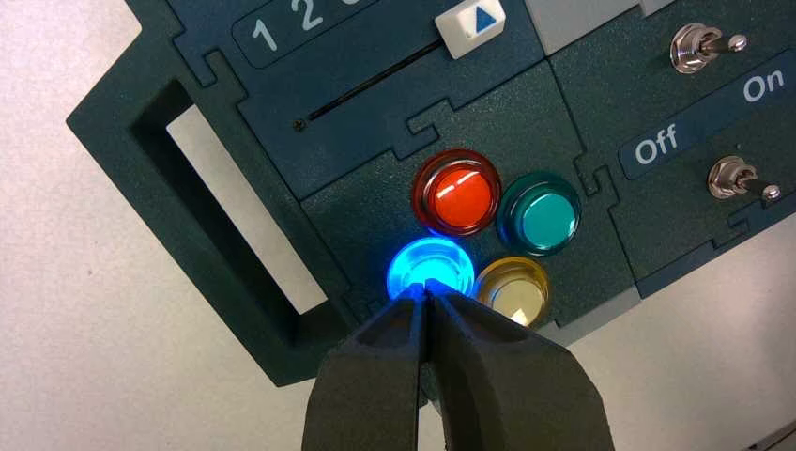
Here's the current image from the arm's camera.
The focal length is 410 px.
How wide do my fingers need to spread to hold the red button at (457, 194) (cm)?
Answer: approximately 3.2 cm
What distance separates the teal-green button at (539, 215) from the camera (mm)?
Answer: approximately 146 mm
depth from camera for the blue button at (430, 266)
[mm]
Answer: approximately 146 mm
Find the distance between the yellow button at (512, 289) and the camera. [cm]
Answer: approximately 15.4 cm
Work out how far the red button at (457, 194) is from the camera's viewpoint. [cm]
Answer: approximately 14.0 cm
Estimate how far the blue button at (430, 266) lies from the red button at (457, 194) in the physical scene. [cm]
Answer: approximately 2.8 cm
